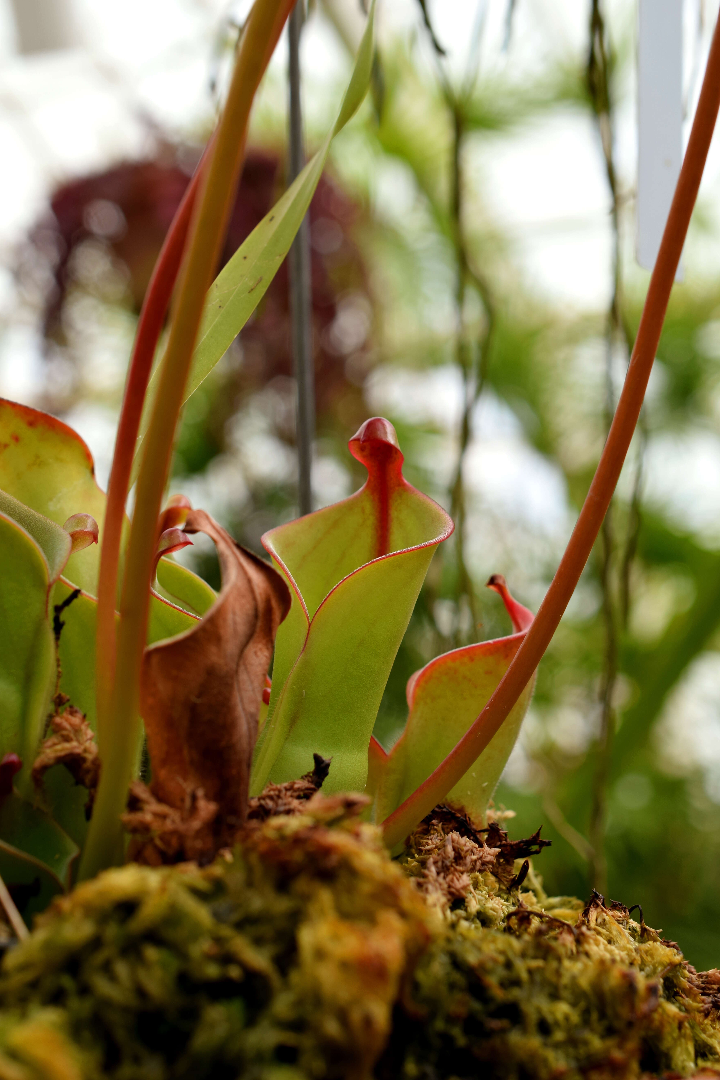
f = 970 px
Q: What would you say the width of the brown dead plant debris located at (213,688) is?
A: That'd be about 0.028 meters.
